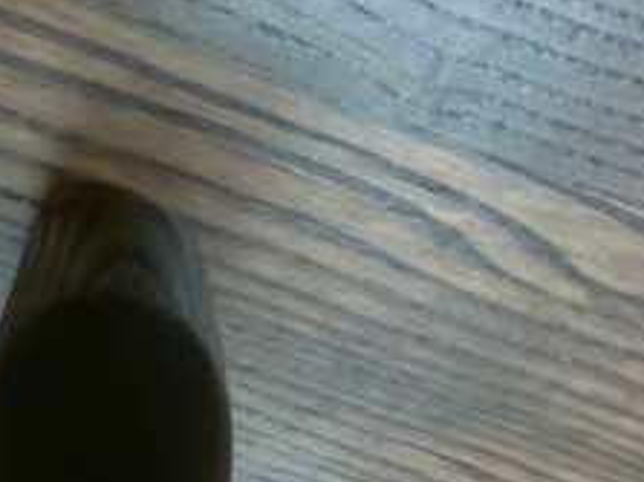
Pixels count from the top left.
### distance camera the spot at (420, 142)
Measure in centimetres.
about 16.7 cm

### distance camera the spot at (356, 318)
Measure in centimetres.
about 17.6 cm

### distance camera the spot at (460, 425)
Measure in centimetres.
about 18.8 cm

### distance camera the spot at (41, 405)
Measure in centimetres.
about 10.2 cm

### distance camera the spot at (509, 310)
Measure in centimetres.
about 18.1 cm

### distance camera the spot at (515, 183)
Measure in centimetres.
about 17.3 cm

